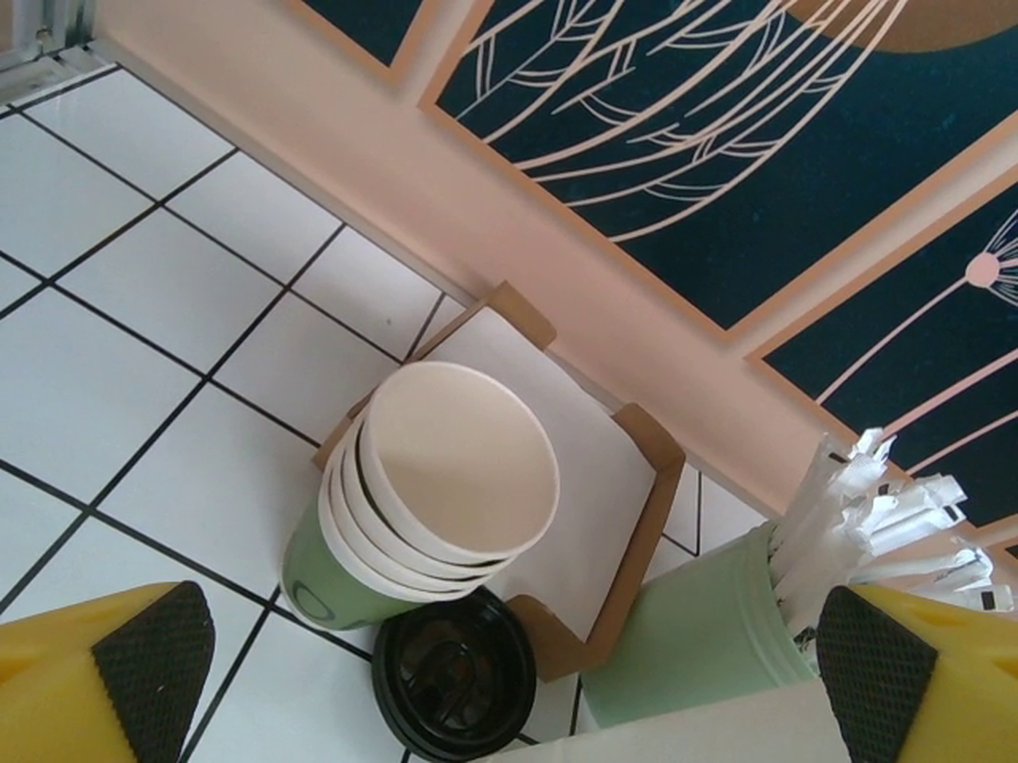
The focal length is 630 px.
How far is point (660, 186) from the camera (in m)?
0.48
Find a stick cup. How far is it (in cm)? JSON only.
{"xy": [716, 636], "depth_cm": 33.3}
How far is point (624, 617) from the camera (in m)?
0.38
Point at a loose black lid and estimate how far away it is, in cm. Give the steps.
Pixel: (454, 676)
Endpoints: (379, 707), (534, 652)
Span in the image = √((534 - 379)² + (707 - 652)²) = 164 px
Physical span ≈ 9.1 cm
Distance = focal length × physical span / span in the image = 630 × 9.1 / 164 = 35.0 cm
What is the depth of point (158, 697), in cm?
8.3
